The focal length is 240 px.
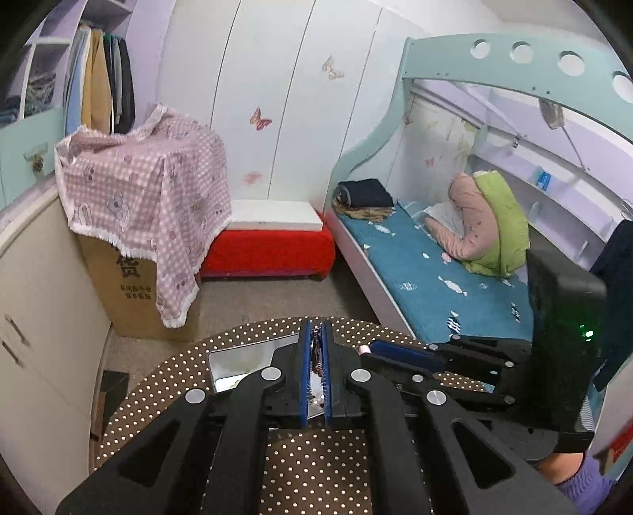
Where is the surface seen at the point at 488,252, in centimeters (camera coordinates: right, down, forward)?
(96.7, -7.7, 113.8)

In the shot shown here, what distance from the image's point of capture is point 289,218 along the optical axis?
1314 mm

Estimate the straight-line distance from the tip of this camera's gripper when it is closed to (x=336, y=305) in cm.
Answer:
130.4

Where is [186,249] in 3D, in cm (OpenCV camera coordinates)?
(-43.8, -5.5, 73.8)

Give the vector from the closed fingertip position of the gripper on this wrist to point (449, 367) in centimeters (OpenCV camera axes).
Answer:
(9.9, 4.1, 2.2)

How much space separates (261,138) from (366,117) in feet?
2.16

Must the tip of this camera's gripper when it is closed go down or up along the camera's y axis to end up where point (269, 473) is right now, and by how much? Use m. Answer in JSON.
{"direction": "down", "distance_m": 0.177}

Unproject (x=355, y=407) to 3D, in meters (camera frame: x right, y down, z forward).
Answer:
(0.012, 0.044, 0.066)

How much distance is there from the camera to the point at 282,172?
1.41 m

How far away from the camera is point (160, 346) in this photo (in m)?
0.94

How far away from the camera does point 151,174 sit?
53.6 cm

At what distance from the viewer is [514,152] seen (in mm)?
1239

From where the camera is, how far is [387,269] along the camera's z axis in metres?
1.04

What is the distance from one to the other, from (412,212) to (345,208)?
567 mm

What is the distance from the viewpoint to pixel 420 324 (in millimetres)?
807

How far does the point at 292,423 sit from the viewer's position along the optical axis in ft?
0.22

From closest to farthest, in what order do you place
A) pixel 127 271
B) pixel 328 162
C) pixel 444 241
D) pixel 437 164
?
pixel 127 271
pixel 444 241
pixel 328 162
pixel 437 164

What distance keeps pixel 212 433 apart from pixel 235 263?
129.7cm

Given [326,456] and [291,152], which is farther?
[291,152]

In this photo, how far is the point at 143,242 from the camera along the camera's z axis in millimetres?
596

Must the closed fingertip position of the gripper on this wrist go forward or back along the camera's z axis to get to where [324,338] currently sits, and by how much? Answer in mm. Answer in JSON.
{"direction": "back", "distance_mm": 26}

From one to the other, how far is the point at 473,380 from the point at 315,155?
141.0cm

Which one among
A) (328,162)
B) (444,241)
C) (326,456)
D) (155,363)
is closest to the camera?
(326,456)

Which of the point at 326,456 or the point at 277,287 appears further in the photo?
the point at 277,287

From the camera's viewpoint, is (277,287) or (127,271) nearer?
(127,271)

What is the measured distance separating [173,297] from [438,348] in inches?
28.91

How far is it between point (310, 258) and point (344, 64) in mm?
1186
